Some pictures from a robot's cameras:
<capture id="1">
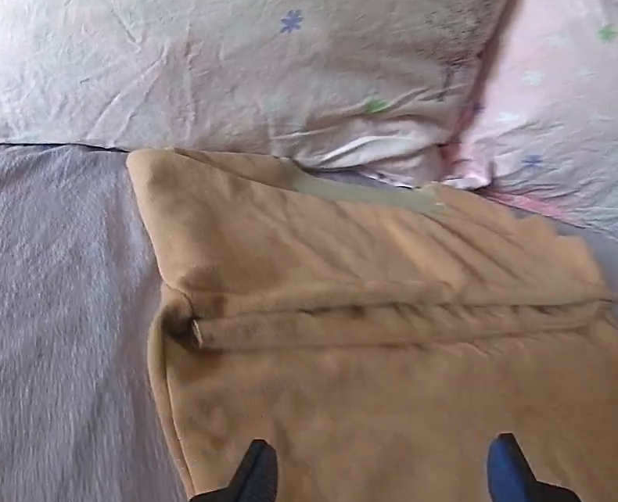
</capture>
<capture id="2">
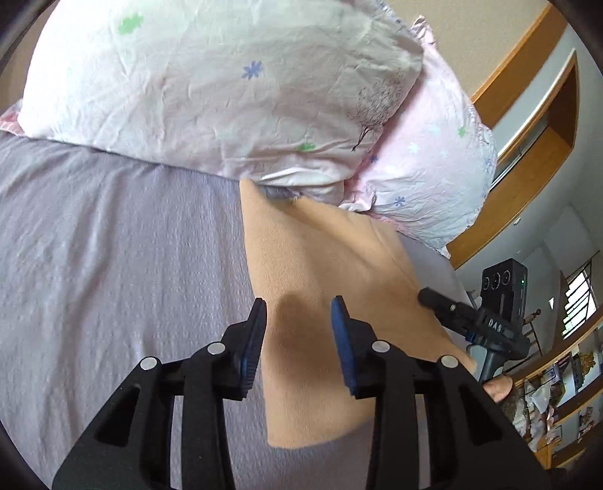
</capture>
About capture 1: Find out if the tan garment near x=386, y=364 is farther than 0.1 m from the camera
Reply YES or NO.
YES
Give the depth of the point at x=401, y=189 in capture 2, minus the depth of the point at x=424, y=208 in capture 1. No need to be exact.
-0.08 m
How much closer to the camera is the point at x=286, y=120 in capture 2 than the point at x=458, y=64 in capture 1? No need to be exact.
0.24 m
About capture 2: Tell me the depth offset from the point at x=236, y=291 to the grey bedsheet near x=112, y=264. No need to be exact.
Approximately -0.05 m
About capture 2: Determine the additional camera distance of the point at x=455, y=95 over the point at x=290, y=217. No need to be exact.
Approximately 0.06 m
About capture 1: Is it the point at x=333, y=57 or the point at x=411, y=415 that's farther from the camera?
The point at x=333, y=57
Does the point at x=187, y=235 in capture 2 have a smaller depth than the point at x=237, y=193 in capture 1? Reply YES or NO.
YES
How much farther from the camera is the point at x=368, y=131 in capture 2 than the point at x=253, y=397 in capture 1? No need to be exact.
0.09 m
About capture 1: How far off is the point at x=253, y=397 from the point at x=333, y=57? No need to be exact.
Approximately 0.28 m
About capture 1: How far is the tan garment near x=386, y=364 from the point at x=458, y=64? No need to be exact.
Approximately 0.34 m
